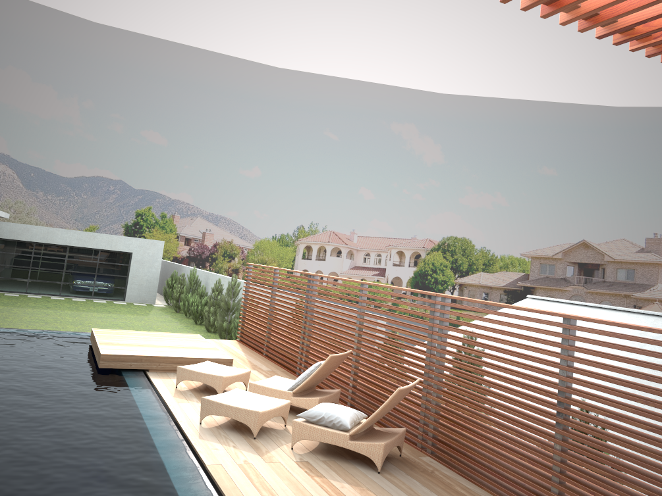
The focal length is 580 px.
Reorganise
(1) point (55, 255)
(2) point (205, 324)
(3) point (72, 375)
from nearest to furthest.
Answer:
(3) point (72, 375)
(2) point (205, 324)
(1) point (55, 255)

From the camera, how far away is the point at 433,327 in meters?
6.72

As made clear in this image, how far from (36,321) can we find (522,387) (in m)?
15.2

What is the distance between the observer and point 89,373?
8.47m

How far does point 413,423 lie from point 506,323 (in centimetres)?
205

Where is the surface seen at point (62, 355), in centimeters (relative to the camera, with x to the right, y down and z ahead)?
(-428, 171, 946)

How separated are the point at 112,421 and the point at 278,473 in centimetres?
211

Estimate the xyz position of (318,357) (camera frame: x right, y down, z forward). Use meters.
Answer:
(-0.20, 1.72, 9.34)

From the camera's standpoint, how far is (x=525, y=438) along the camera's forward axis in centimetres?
525

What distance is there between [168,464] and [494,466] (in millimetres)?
2969

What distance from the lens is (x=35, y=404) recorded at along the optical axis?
666 centimetres

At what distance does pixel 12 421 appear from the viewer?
600 centimetres

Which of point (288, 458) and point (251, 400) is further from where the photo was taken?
point (251, 400)

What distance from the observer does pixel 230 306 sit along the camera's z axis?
17.1 meters

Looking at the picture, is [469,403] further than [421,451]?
No

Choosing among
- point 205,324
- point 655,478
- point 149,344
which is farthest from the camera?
point 205,324

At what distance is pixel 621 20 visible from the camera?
2.45m

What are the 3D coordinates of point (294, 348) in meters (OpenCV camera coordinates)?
(-0.62, 1.71, 10.15)

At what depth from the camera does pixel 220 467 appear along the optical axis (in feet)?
17.8

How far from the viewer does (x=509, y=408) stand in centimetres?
552

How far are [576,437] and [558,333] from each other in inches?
32.3

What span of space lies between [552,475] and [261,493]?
2399mm

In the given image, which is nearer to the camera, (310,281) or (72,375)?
(72,375)
